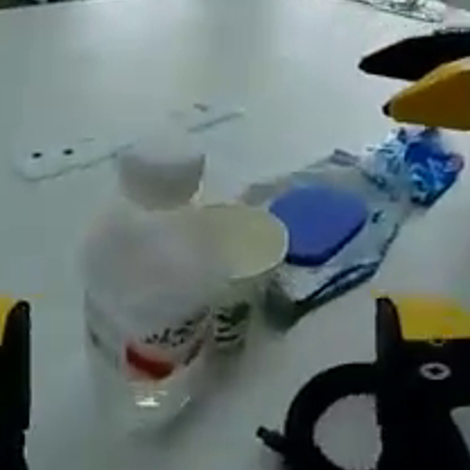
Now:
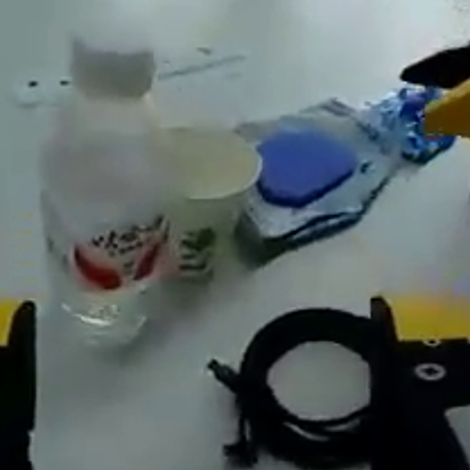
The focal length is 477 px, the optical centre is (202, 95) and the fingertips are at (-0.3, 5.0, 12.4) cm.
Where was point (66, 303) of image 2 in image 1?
[112, 394]
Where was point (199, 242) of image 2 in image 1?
[234, 316]
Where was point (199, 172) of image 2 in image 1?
[232, 251]
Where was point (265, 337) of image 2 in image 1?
[304, 398]
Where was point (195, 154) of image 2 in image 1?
[224, 231]
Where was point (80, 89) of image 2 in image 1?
[123, 195]
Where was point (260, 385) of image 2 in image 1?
[307, 445]
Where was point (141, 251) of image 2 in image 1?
[190, 341]
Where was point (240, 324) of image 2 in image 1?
[279, 388]
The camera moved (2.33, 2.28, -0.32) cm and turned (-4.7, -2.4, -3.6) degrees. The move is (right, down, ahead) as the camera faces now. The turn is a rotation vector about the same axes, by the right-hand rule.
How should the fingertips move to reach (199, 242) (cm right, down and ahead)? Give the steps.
Match in image 1: (234, 316)
Lens distortion: large, but it has little effect on this depth
With the camera's turn undone = (234, 316) rotated by (4.7, 2.4, 3.6) degrees = (240, 273)
Shift in x = 240 - 199 = 41 px
Pixels from centre = 240 - 202 = 38 px
Depth = (focal length * move right - pixels from centre * move ahead) / shift = (477 * 2.33 - 38 * (-0.32)) / 41 = (1111.41 - (-12.16)) / 41 = 1123.57 / 41 = 27.4 cm
Right of the camera ≈ -0.2 cm
Down from the camera ≈ 8.7 cm
From the fingertips = (right, down, depth) - fingertips = (-0.2, 8.7, 27.4) - (-0.3, 5.0, 12.4) = (0.1, 3.7, 15.0) cm
Is that point where the fingertips would close? no
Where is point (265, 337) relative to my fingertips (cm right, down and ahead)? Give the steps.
Match in image 1: (304, 398)
Lens distortion: too large to triangulate
Depth ≈ 25.2 cm
Right of the camera ≈ 3.7 cm
Down from the camera ≈ 14.2 cm
From the fingertips = (right, down, depth) - fingertips = (3.7, 14.2, 25.2) - (-0.3, 5.0, 12.4) = (4.0, 9.2, 12.8) cm
Is that point where the fingertips would close? no
